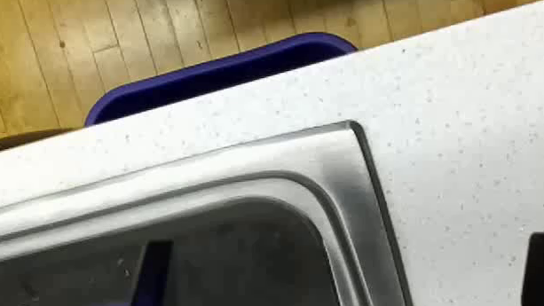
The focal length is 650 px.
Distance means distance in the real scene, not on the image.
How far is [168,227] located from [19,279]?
19.4 cm

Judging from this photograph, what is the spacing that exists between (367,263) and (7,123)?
3.219ft

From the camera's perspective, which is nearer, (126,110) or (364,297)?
(364,297)

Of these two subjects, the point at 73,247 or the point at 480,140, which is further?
the point at 73,247

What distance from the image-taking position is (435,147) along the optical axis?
1.494 ft

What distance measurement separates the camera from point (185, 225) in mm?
484

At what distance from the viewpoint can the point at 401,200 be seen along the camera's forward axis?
1.513 ft

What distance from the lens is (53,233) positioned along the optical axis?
0.465 m

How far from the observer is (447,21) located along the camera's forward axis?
1.192m

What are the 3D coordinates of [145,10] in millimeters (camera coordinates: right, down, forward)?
(-232, -261, 1199)

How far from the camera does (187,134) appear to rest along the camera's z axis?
0.449 m

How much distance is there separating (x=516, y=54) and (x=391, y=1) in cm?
76.8

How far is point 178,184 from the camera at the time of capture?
1.479 feet

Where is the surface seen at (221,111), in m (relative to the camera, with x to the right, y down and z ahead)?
(-0.035, -0.028, 0.448)

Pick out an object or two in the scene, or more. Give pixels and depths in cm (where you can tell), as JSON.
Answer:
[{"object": "sink", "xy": [318, 159], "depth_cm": 44.7}, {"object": "basin", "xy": [242, 275]}]

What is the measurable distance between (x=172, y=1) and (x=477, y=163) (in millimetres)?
855

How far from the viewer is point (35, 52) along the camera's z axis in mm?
1216

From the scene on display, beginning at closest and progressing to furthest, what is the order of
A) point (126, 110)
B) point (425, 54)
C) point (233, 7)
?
point (425, 54)
point (126, 110)
point (233, 7)
